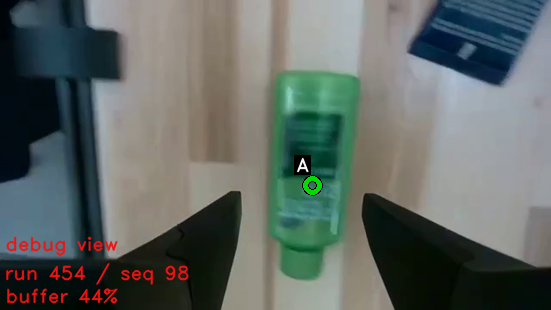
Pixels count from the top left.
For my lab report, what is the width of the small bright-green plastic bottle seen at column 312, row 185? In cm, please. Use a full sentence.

The width across the small bright-green plastic bottle seen at column 312, row 185 works out to 3.5 centimeters.

